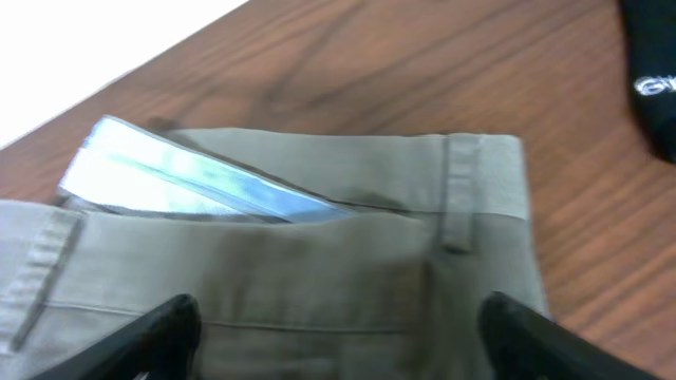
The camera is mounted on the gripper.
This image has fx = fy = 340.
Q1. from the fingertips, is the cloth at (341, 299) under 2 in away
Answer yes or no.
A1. Yes.

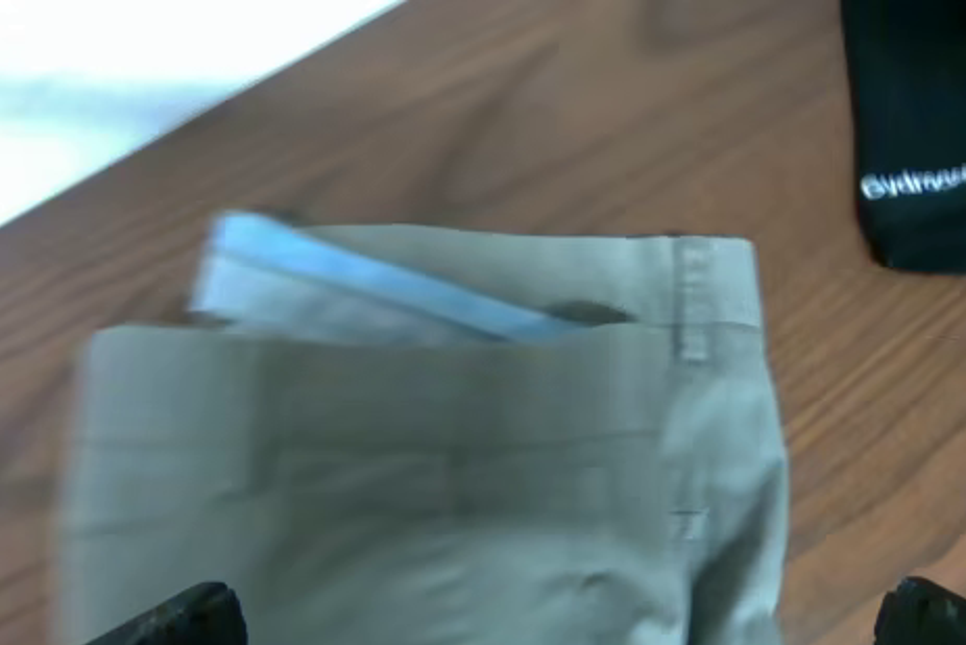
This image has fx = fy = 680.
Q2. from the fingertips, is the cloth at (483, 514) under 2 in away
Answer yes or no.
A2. No.

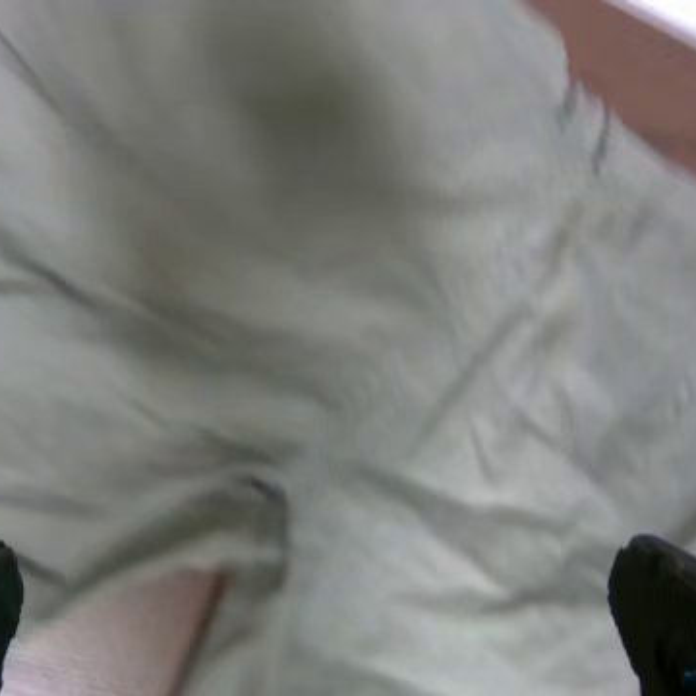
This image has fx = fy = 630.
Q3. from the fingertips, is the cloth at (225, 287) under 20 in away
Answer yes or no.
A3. Yes.

